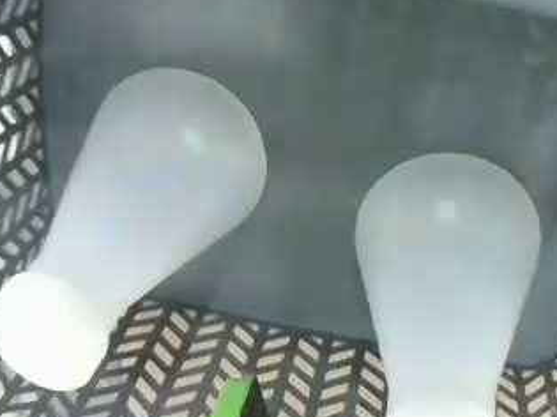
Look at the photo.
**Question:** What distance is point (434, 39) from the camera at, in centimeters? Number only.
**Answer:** 25.1

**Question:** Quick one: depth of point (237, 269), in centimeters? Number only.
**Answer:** 33.2

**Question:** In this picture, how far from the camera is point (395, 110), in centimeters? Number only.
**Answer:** 27.0

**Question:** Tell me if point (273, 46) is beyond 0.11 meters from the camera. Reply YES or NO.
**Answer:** YES

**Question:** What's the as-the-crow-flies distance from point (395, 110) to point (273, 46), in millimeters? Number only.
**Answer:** 59

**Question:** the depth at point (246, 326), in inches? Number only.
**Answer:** 13.5

